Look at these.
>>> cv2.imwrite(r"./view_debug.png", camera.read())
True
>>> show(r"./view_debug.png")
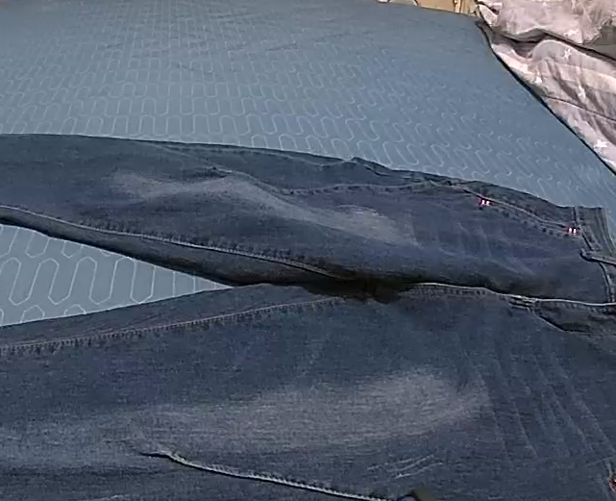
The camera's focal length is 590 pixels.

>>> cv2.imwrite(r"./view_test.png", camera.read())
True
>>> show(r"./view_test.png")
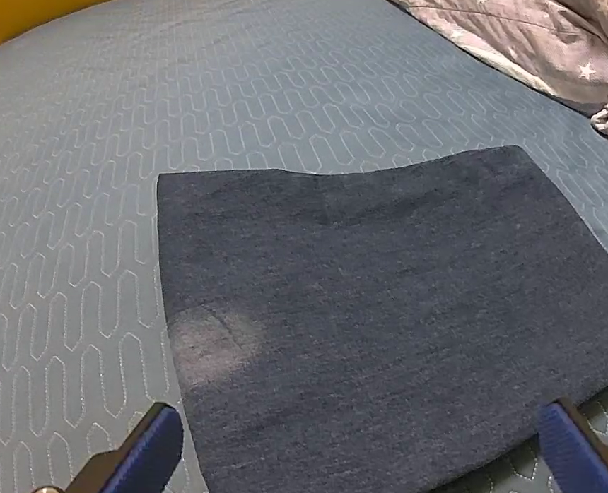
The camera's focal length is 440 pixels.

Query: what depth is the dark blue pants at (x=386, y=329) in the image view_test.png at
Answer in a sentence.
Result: Seen from the camera, the dark blue pants at (x=386, y=329) in the image view_test.png lies at a depth of 27.2 centimetres.
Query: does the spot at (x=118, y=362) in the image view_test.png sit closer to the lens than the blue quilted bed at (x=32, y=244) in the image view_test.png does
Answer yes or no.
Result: Yes.
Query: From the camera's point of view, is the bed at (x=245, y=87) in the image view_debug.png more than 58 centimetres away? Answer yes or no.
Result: Yes.
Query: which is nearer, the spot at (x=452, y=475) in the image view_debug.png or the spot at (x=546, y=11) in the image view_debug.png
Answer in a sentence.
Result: Out of the spot at (x=452, y=475) in the image view_debug.png and the spot at (x=546, y=11) in the image view_debug.png, closest to the camera is the spot at (x=452, y=475) in the image view_debug.png.
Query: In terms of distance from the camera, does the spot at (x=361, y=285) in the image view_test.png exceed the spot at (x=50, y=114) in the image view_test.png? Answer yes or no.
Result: No.
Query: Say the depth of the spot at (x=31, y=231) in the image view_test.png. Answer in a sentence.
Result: The depth of the spot at (x=31, y=231) in the image view_test.png is 42.0 centimetres.
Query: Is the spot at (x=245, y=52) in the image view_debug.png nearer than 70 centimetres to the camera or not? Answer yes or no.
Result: No.
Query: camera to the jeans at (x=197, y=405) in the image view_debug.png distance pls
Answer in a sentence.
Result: The camera sees the jeans at (x=197, y=405) in the image view_debug.png at a depth of 40.5 centimetres.
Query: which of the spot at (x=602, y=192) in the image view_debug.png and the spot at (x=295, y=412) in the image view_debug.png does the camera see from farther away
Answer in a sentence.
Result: Seen from the camera, of the spot at (x=602, y=192) in the image view_debug.png and the spot at (x=295, y=412) in the image view_debug.png the further one is the spot at (x=602, y=192) in the image view_debug.png.
